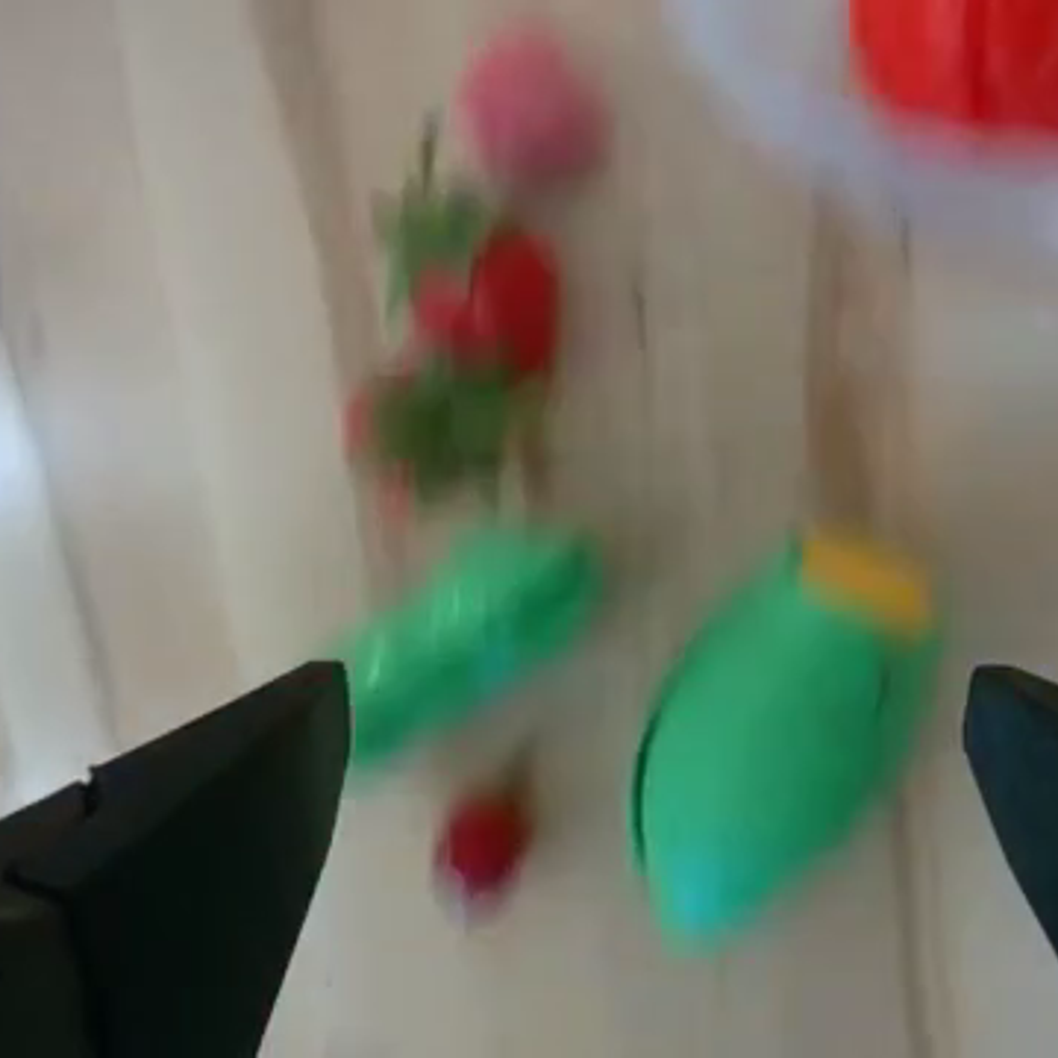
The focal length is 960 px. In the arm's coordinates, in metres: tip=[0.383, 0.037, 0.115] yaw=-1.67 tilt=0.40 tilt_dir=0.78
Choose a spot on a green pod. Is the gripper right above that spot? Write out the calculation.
Green pod: pixel (797, 686)
Going straight down, the gripper lands at: (746, 609)
Offset right in the image ≈ 0.010 m
Offset up in the image ≈ -0.012 m
Image right, in the arm's axes = (cos(yaw), sin(yaw)) = (cos(-1.67), sin(-1.67)) = (-0.099, -0.995)
Image up, in the arm's axes = (-sin(yaw), cos(yaw)) = (0.995, -0.099)
Move = offset right × image right + offset up × image up = 0.010 × (-0.099, -0.995) + (-0.012) × (0.995, -0.099) = (-0.013, -0.009) m
Target = tip + move = (0.383, 0.037) + (-0.013, -0.009) = (0.370, 0.028) m
Distance to move = √((-0.013)² + (-0.009)²) = 0.016 m
Lined up (within 0.02 m)? 0.016 < 0.02, so yes
